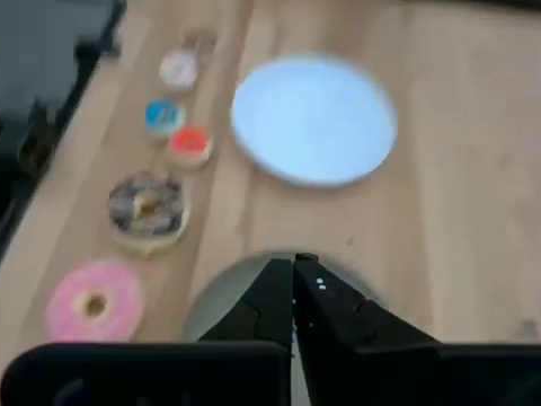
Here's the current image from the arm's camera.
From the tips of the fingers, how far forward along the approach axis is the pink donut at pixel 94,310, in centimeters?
About 16.6 cm.
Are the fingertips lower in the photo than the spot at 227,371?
No.
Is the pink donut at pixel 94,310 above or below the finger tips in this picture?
In the picture, the pink donut at pixel 94,310 is below the finger tips.
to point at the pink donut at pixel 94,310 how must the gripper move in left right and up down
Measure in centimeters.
I'd say 15.1 cm to the left and 14.1 cm down.
